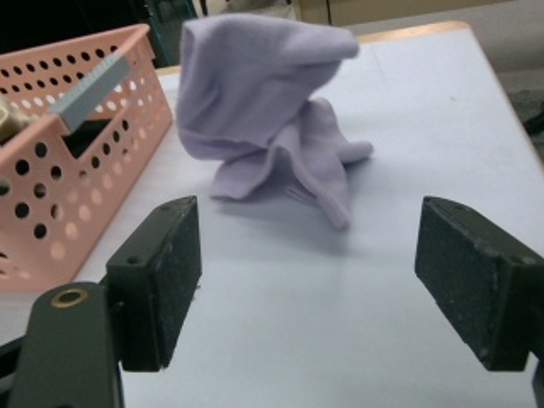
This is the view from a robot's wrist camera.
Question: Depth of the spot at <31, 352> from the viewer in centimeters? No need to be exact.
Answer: roughly 6 cm

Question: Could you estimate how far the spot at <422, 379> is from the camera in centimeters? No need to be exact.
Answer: roughly 14 cm

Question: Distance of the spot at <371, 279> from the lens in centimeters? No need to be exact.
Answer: roughly 17 cm

